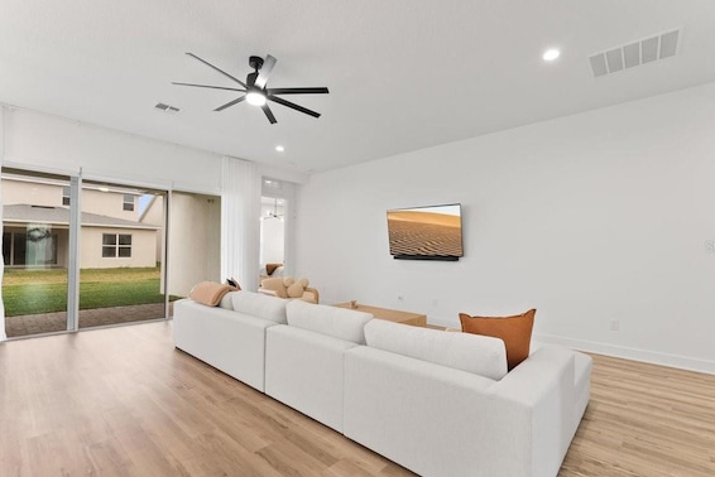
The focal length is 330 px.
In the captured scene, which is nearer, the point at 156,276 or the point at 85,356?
the point at 85,356

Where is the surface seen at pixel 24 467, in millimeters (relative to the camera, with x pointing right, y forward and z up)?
(-1852, 1853, -1280)

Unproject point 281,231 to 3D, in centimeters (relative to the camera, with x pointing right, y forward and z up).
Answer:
(-224, 981, 20)

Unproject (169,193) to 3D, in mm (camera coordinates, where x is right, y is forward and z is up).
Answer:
(-3197, 5732, 761)

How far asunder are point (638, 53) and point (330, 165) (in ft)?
16.8

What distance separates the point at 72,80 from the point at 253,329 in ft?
10.8

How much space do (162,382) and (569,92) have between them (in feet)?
16.5

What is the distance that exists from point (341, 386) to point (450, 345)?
2.60 feet

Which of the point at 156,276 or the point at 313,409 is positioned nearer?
the point at 313,409

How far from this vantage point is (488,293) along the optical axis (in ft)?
15.8

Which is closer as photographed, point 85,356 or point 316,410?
point 316,410

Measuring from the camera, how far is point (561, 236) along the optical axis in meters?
4.19

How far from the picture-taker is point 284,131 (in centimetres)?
498

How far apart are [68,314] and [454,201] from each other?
5.91 metres

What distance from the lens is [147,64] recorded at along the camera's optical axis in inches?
126

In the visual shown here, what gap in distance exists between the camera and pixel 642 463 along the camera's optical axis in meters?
1.85

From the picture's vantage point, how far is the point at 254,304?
313 centimetres

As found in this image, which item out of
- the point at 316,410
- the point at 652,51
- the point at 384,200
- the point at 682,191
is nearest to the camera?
the point at 316,410

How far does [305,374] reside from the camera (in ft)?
7.84

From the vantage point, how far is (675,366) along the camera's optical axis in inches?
133

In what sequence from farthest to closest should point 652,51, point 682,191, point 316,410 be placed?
point 682,191
point 652,51
point 316,410

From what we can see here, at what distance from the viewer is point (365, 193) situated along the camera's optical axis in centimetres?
658

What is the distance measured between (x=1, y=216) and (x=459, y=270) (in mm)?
6211
